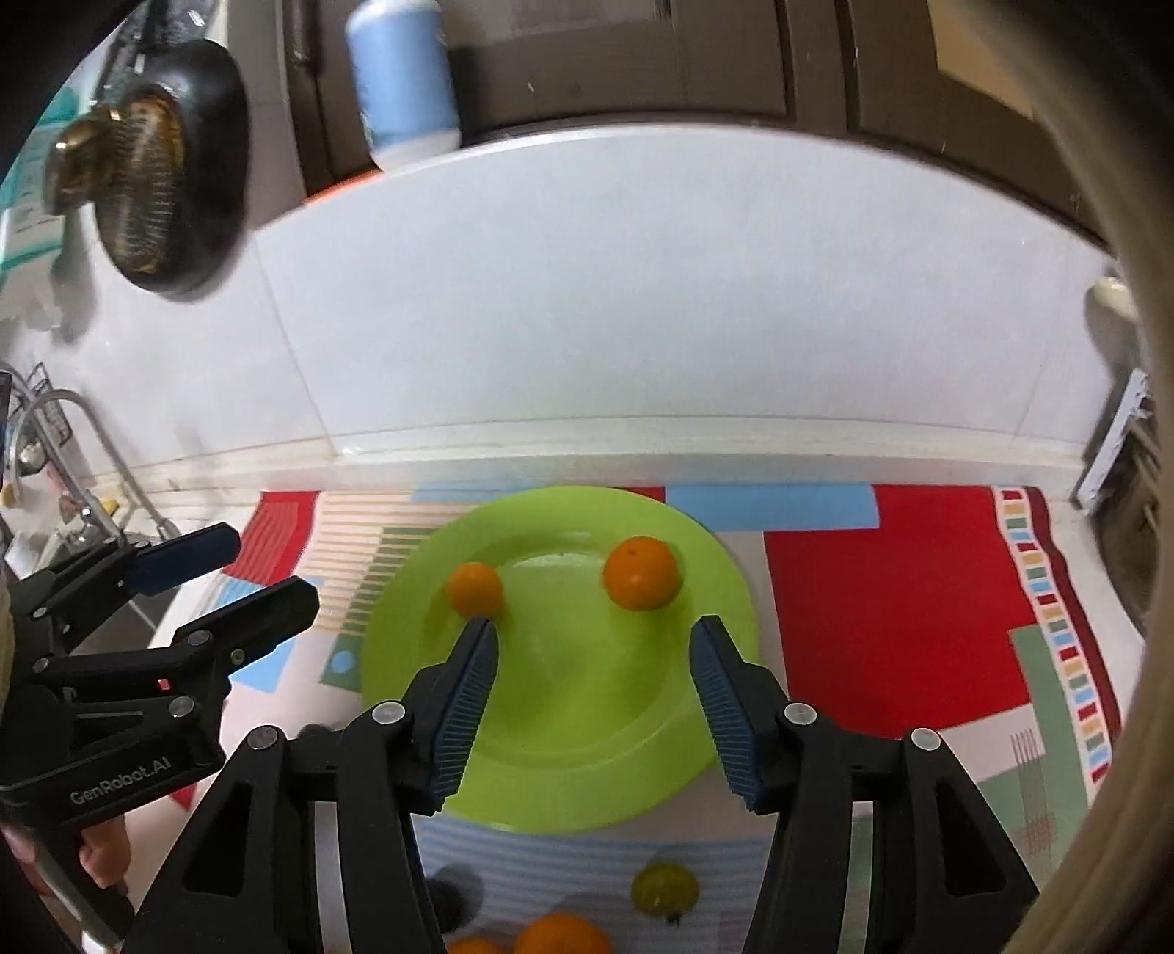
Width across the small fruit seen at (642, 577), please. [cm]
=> 4
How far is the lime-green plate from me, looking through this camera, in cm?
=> 20
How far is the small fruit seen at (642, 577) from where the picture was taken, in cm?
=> 23
